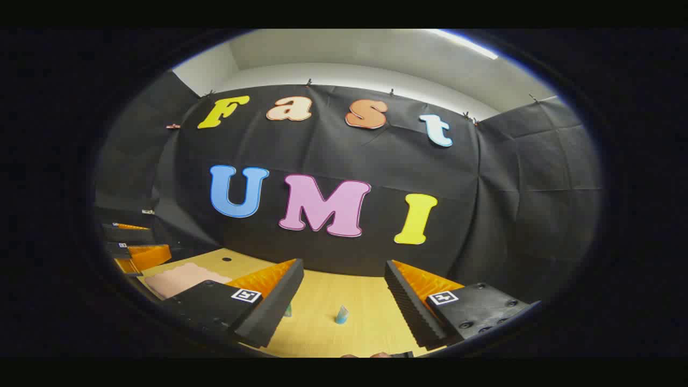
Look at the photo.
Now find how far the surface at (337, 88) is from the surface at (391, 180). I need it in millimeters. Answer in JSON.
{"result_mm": 651}
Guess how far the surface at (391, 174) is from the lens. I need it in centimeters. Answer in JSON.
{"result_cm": 68.9}
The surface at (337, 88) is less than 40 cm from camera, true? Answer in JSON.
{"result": false}
